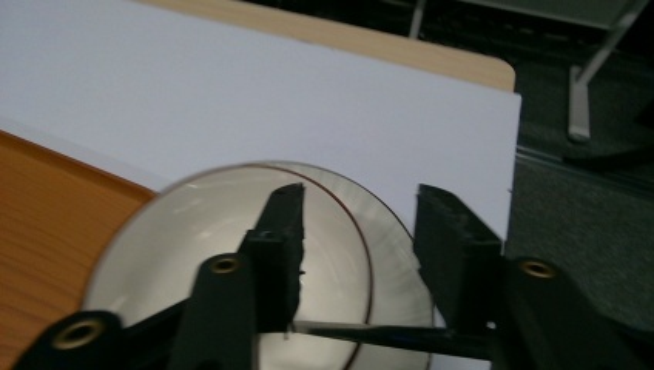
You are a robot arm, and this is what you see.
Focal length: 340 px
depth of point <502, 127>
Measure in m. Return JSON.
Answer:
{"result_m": 0.298}
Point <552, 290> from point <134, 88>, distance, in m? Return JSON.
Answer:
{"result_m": 0.366}
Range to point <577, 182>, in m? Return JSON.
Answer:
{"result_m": 1.141}
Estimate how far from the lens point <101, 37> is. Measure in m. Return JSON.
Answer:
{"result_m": 0.380}
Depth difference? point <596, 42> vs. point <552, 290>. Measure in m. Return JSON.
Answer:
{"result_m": 1.573}
